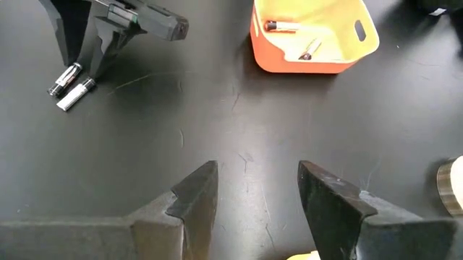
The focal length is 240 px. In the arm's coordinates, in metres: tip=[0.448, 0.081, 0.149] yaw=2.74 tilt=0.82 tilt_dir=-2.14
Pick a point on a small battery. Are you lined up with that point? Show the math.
Small battery: at (68, 76)
Where the gripper would land if lowered vertically: (216, 210)
Gap right in the image ≈ -0.171 m
Gap up in the image ≈ 0.133 m
Image right, in the arm's axes = (cos(yaw), sin(yaw)) = (cos(2.74), sin(2.74)) = (-0.920, 0.391)
Image up, in the arm's axes = (-sin(yaw), cos(yaw)) = (-0.391, -0.920)
Move = gap right × image right + gap up × image up = -0.171 × (-0.920, 0.391) + 0.133 × (-0.391, -0.920) = (0.105, -0.189) m
Target = tip + move = (0.448, 0.081) + (0.105, -0.189) = (0.553, -0.108) m
Distance to move = √(0.105² + (-0.189)²) = 0.216 m
Lined up (within 0.02 m)? 0.216 ≥ 0.02, so no
